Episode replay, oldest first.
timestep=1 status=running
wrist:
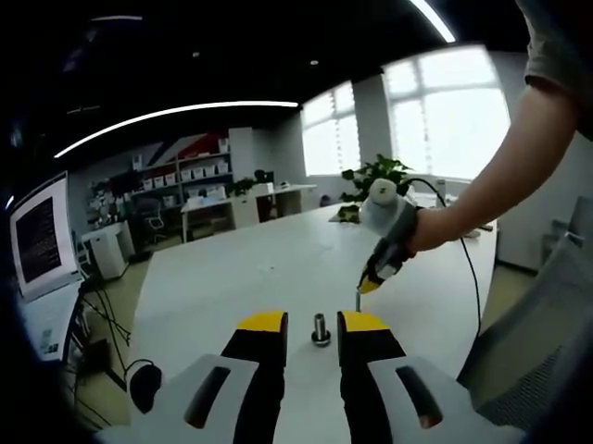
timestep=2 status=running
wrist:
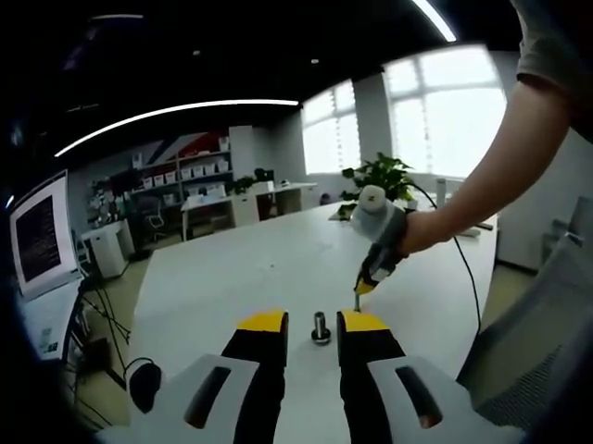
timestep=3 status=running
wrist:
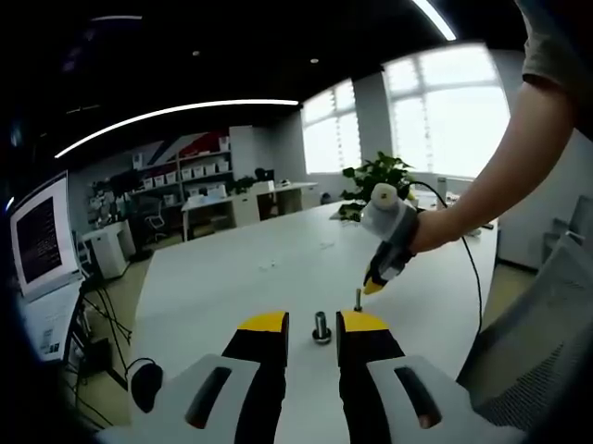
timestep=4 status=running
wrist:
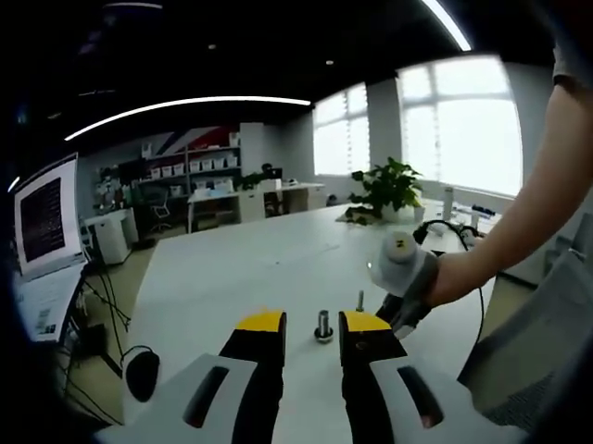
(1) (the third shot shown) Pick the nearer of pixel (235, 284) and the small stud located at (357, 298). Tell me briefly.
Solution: That would be the small stud located at (357, 298).
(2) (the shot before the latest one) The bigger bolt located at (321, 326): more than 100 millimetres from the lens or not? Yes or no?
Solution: yes
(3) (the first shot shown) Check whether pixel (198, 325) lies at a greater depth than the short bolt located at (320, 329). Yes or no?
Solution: yes
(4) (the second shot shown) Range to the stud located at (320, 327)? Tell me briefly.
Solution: Approximately 304 millimetres.
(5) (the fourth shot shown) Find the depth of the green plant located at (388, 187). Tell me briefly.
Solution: Its depth is about 979 millimetres.
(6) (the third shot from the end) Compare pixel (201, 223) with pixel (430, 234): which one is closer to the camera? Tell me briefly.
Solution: It's pixel (430, 234).
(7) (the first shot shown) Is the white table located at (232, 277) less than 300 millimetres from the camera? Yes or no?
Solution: no
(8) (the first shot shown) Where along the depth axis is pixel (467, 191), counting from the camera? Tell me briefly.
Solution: Its depth is about 203 millimetres.
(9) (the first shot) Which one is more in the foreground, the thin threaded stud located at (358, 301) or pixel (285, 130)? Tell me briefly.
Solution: The thin threaded stud located at (358, 301).
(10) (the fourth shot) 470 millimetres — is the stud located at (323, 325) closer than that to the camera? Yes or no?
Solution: yes
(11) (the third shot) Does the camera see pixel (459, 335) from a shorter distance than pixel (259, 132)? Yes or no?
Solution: yes
